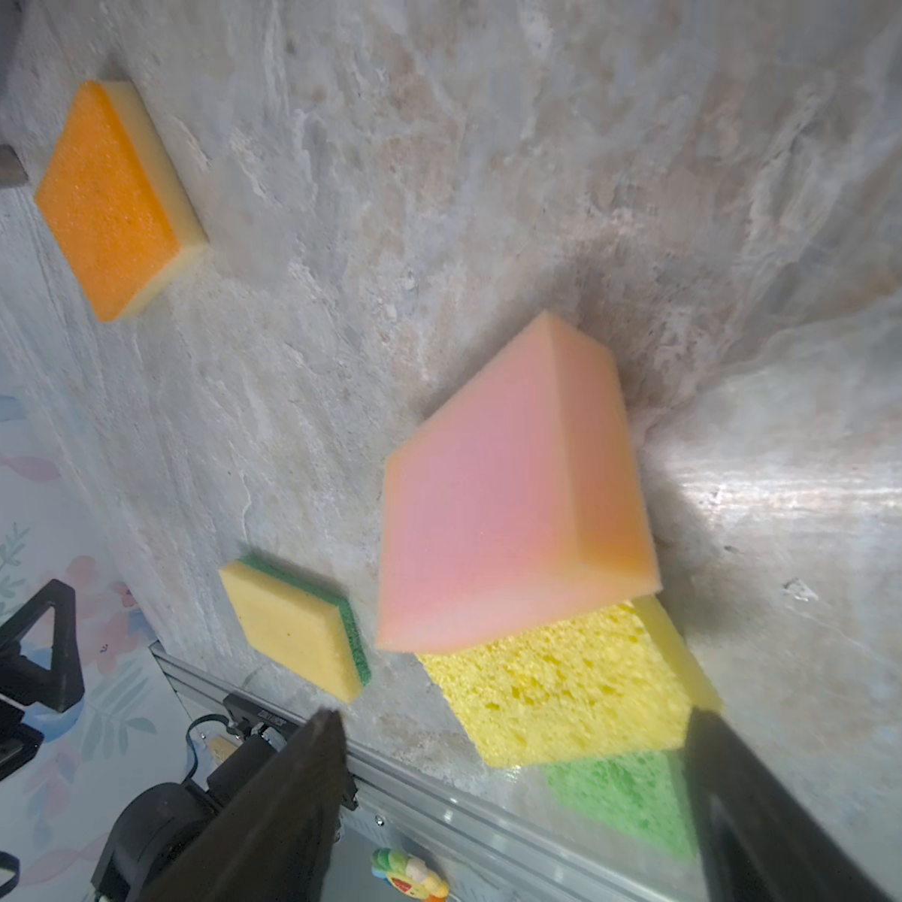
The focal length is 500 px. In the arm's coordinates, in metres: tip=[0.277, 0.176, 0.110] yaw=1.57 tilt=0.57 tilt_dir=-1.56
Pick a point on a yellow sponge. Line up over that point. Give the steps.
Yellow sponge: pixel (588, 687)
Spot straight below the gripper: (601, 595)
Gap right in the picture ≈ -0.010 m
Gap up in the picture ≈ -0.061 m
Picture right, in the arm's axes = (cos(yaw), sin(yaw)) = (cos(1.57), sin(1.57)) = (0.001, 1.000)
Picture up, in the arm's axes = (-sin(yaw), cos(yaw)) = (-1.000, 0.001)
Move = gap right · picture right + gap up · picture up = -0.010 · (0.001, 1.000) + (-0.061) · (-1.000, 0.001) = (0.061, -0.010) m
New position = tip + move = (0.277, 0.176) + (0.061, -0.010) = (0.338, 0.166) m
Distance to move = √(0.061² + (-0.010)²) = 0.062 m
Lined up before the move (within 0.02 m)? 0.062 ≥ 0.02, so no
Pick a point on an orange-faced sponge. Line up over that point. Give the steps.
Orange-faced sponge: pixel (113, 201)
Spot straight below the gripper: (601, 595)
Gap right in the picture ≈ -0.269 m
Gap up in the picture ≈ 0.077 m
Picture right, in the arm's axes = (cos(yaw), sin(yaw)) = (cos(1.57), sin(1.57)) = (0.001, 1.000)
Picture up, in the arm's axes = (-sin(yaw), cos(yaw)) = (-1.000, 0.001)
Move = gap right · picture right + gap up · picture up = -0.269 · (0.001, 1.000) + 0.077 · (-1.000, 0.001) = (-0.077, -0.269) m
New position = tip + move = (0.277, 0.176) + (-0.077, -0.269) = (0.200, -0.093) m
Distance to move = √((-0.077)² + (-0.269)²) = 0.280 m
Lined up before the move (within 0.02 m)? 0.280 ≥ 0.02, so no
